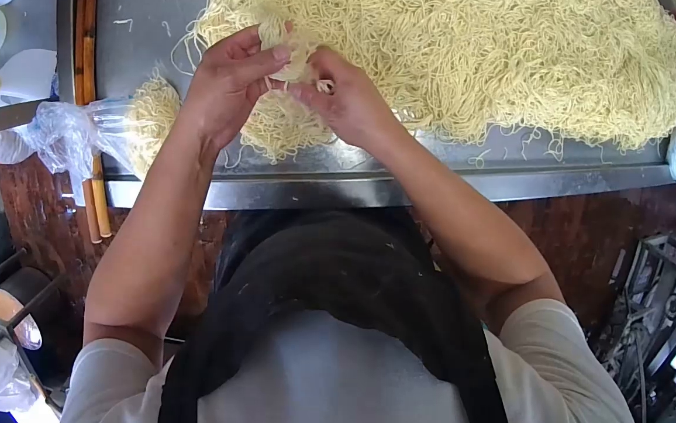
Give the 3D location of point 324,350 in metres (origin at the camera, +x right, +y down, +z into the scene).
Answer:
(-0.007, 0.095, 0.234)

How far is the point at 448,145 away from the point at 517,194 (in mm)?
181

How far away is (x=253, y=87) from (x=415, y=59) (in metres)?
0.250

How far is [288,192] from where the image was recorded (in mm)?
580

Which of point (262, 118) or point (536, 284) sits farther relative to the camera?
point (262, 118)

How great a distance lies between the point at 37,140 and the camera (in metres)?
0.374

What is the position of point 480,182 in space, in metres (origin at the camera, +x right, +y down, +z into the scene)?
(0.272, -0.047, 0.645)

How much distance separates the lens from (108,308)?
288mm

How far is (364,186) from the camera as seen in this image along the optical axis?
59.3cm

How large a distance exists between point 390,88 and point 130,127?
0.421 m

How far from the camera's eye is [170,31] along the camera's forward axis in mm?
492

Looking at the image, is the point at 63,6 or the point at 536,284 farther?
the point at 63,6

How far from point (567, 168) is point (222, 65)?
2.249ft

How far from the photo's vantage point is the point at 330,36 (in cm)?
45.0

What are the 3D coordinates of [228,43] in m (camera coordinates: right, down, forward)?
(-0.107, -0.166, 0.319)

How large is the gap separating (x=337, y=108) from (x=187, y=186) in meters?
0.173

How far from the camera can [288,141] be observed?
1.770 ft

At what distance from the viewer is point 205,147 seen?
0.322 meters

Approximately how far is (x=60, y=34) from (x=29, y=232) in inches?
64.98

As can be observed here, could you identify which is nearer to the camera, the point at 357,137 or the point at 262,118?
the point at 357,137

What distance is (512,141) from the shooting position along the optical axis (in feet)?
1.998
